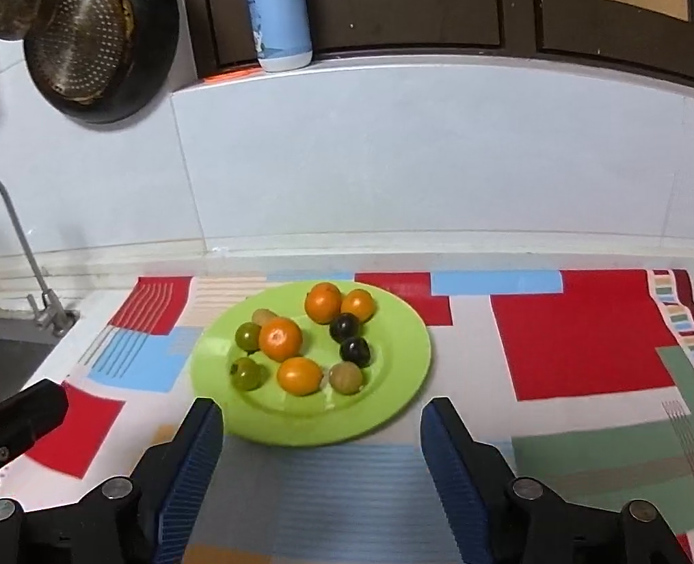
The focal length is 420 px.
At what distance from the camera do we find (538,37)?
1.253 ft

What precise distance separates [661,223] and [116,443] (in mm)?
632

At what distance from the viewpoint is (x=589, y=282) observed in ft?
1.395

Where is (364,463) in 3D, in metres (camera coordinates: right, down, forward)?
(0.014, 0.131, 0.285)

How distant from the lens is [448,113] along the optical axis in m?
0.386

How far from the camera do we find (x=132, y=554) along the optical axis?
0.057 metres

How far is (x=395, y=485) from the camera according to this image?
0.874ft

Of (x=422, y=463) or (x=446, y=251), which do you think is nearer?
(x=422, y=463)

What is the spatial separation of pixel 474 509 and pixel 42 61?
0.537 m

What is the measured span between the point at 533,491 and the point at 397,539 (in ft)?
0.652

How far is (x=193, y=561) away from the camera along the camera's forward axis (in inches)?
8.57

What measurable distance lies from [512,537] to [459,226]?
413 millimetres

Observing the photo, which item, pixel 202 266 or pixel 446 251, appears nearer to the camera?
pixel 446 251

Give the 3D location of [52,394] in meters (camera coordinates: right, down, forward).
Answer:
(-0.100, 0.038, 0.114)

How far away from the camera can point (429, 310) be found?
431 millimetres

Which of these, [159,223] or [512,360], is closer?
[512,360]

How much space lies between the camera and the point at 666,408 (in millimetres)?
281
